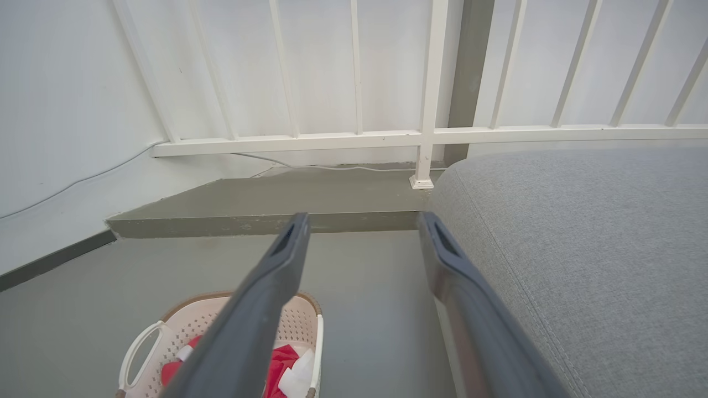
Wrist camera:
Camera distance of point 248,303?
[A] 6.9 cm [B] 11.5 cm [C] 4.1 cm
A
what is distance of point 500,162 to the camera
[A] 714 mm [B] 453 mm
B
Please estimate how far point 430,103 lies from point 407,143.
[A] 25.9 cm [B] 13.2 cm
B
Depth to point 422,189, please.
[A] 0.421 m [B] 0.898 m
B
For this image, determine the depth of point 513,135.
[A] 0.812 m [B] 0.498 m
A
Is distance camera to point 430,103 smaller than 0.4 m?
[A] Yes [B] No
B
